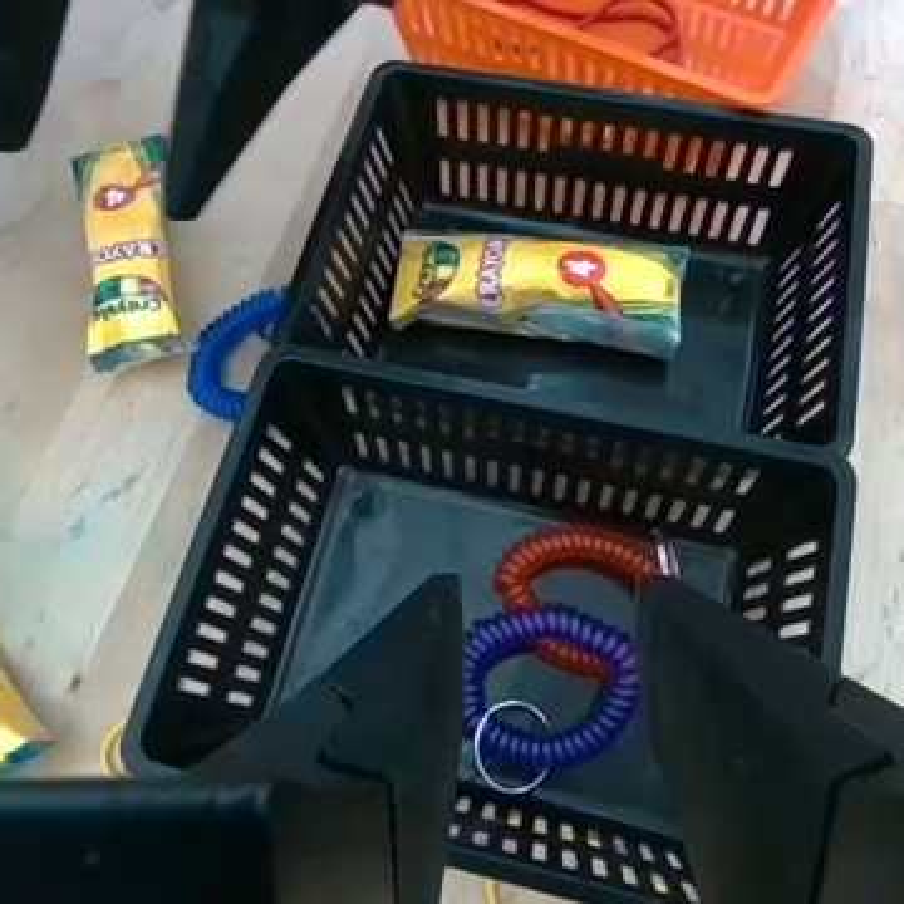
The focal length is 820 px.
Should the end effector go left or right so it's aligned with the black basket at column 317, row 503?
Left.

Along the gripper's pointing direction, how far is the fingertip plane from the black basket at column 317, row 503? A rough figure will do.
13 centimetres.

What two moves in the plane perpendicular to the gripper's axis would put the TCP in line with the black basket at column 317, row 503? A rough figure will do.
Left: 6 centimetres / down: 4 centimetres.

